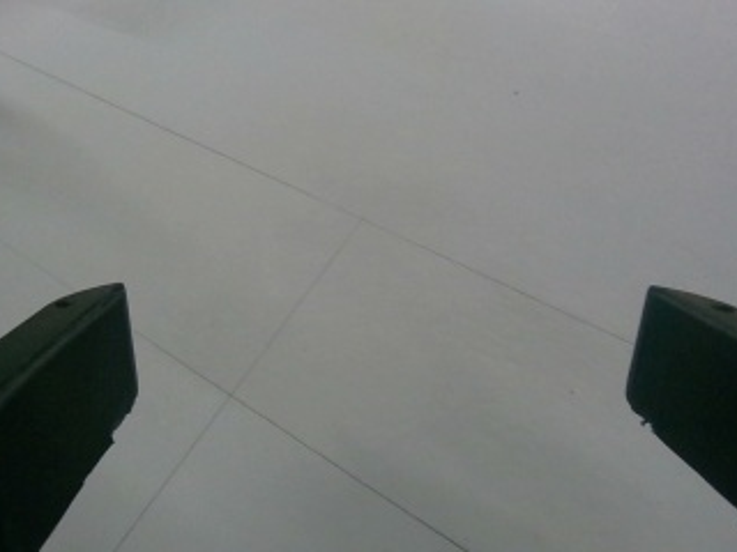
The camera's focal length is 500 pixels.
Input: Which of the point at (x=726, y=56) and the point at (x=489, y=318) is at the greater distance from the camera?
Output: The point at (x=726, y=56) sits farther back.
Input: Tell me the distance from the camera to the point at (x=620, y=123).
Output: 247 millimeters.
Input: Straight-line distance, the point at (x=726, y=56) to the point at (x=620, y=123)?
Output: Best guess: 79 millimeters.
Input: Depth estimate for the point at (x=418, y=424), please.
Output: Around 175 millimeters.
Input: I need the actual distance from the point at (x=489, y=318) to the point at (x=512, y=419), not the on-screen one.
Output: They're about 39 millimeters apart.
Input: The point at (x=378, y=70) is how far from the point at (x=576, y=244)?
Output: Straight line: 140 millimeters.
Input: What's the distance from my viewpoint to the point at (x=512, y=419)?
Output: It's about 176 millimeters away.
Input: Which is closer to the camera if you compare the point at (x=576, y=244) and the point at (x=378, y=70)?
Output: The point at (x=576, y=244) is closest.
